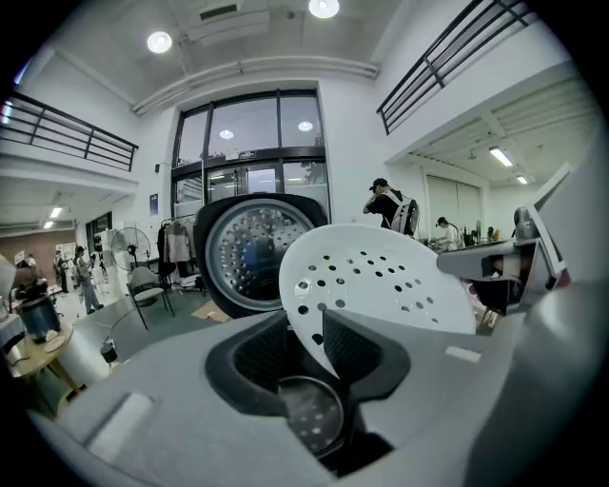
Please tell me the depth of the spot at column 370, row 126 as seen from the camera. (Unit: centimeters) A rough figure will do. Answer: 235 cm
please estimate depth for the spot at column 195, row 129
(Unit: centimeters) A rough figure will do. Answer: 236 cm
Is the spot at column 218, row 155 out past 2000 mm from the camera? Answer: Yes
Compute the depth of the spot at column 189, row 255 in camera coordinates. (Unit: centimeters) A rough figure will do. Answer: 249 cm
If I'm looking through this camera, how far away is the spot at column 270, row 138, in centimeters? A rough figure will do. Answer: 254 cm
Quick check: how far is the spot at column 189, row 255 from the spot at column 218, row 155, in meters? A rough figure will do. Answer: 2.16 m
